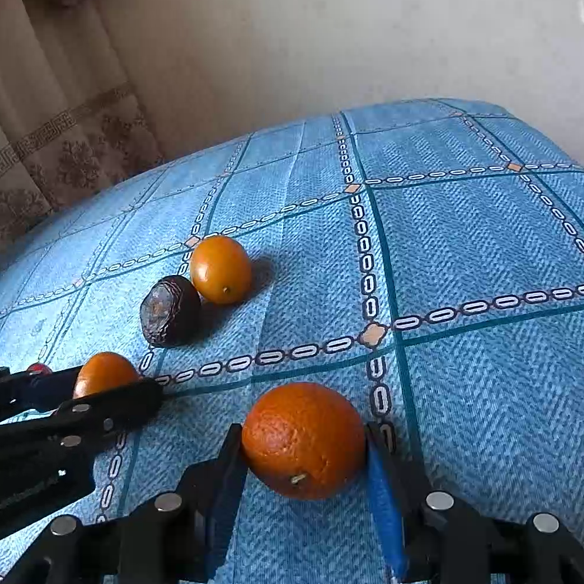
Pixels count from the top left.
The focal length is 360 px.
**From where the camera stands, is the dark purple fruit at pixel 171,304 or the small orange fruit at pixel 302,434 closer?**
small orange fruit

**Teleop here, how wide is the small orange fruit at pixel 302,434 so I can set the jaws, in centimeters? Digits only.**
3.6

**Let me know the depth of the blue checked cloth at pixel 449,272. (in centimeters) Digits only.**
16.5

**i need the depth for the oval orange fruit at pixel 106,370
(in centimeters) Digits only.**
15.1

